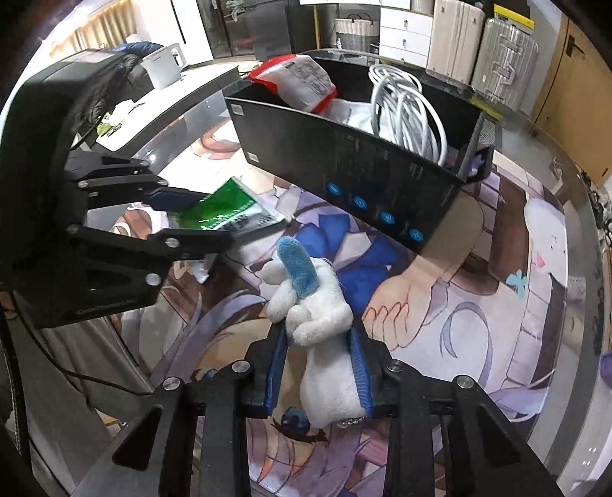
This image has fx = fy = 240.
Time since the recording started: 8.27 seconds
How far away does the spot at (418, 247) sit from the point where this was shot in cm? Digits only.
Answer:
14.7
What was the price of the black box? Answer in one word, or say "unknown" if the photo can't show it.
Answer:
Unknown
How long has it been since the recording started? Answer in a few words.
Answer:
8.27 seconds
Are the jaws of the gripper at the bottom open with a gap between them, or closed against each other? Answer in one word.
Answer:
Open
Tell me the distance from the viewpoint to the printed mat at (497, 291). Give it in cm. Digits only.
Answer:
13.7
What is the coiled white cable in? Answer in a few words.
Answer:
In the black box
